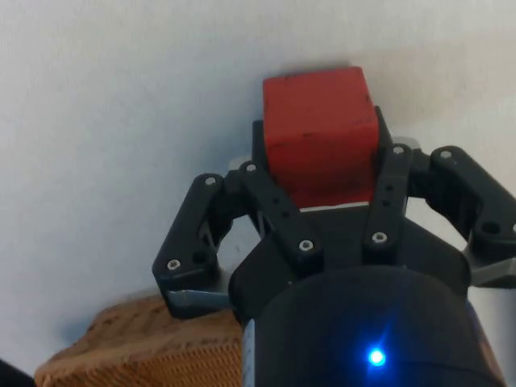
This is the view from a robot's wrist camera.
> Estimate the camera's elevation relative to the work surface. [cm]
22.8
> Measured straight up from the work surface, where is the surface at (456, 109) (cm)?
0.0
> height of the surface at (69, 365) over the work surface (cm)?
6.2
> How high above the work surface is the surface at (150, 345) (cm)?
6.1
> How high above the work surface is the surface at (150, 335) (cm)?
5.2
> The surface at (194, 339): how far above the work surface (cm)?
6.3
